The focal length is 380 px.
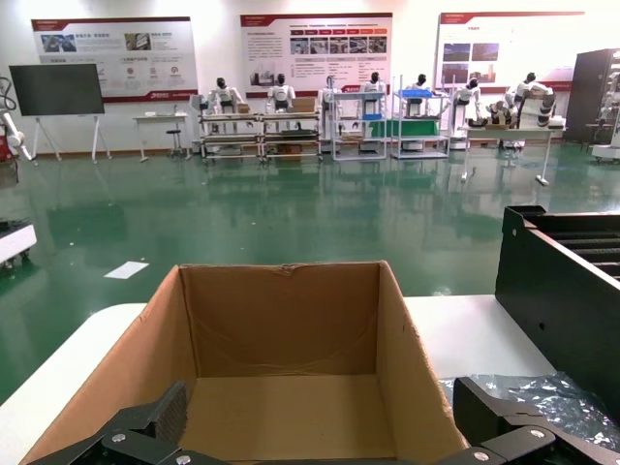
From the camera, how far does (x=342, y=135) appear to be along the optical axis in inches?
244.05

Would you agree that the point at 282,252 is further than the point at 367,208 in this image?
No

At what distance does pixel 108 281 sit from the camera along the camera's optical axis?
2.43 m

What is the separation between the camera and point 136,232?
10.716ft

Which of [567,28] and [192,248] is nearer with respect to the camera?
[192,248]

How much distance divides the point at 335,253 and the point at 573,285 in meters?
2.32

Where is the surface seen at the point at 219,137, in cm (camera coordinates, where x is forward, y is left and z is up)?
(614.3, 142.4, 151.8)

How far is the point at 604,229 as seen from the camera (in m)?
0.59

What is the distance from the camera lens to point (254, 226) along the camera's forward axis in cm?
336.3

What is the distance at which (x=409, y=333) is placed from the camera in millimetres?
315

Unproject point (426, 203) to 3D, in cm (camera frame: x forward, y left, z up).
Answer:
(381.3, -119.6, 27.1)

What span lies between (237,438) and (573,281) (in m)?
0.42

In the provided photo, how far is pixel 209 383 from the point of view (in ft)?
1.58

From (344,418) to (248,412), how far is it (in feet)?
0.36

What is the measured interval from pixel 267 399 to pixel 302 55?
6550 mm

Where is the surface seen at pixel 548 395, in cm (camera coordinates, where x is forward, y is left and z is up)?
(40.9, -26.2, -17.9)

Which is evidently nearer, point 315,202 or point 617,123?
point 315,202

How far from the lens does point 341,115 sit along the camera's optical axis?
613.3 centimetres

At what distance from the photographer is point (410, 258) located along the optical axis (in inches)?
103.38

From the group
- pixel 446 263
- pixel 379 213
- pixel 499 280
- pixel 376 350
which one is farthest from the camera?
pixel 379 213

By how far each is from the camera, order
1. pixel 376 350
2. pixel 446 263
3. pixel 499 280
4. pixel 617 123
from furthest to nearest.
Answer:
pixel 617 123 > pixel 446 263 > pixel 499 280 > pixel 376 350

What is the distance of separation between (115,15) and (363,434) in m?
7.21

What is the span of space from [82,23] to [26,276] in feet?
16.89
